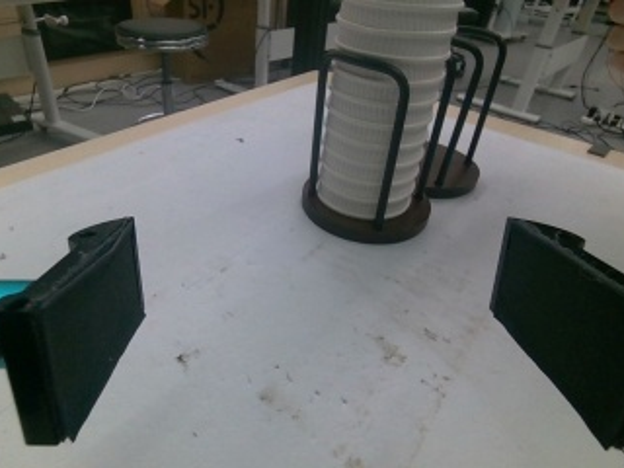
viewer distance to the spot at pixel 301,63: 55.3 in
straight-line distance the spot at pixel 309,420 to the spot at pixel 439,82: 8.8 in
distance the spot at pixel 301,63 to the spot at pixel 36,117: 48.7 in
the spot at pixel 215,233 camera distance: 12.5 in
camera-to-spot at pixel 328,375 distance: 8.9 in
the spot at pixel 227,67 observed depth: 100.5 in
